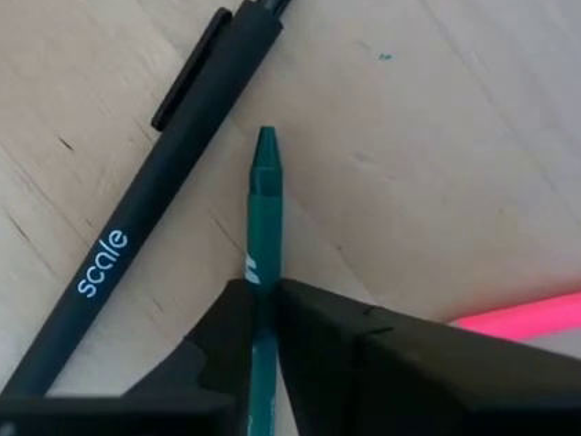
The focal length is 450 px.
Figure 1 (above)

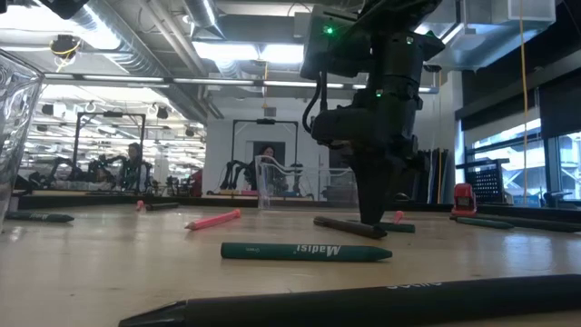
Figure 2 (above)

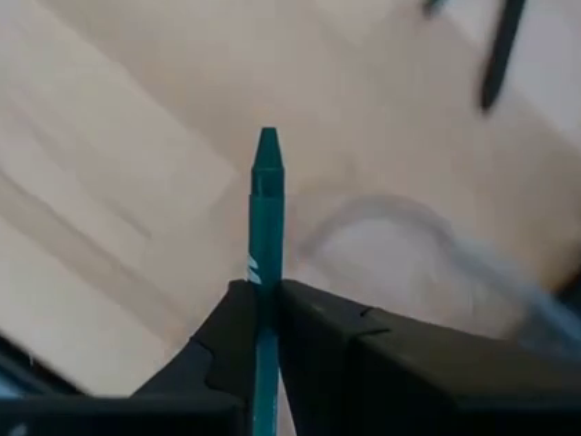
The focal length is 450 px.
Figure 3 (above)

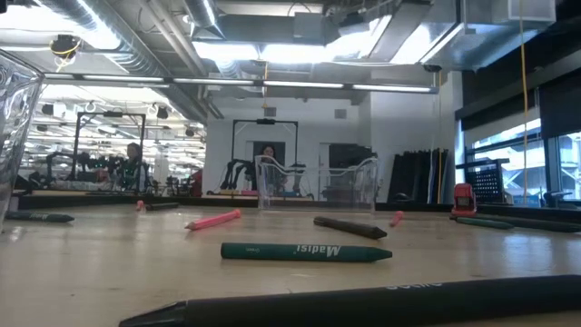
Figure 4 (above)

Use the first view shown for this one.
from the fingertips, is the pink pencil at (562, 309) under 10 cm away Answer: yes
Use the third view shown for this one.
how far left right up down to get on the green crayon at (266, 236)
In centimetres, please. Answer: 0.2 cm left; 1.7 cm up
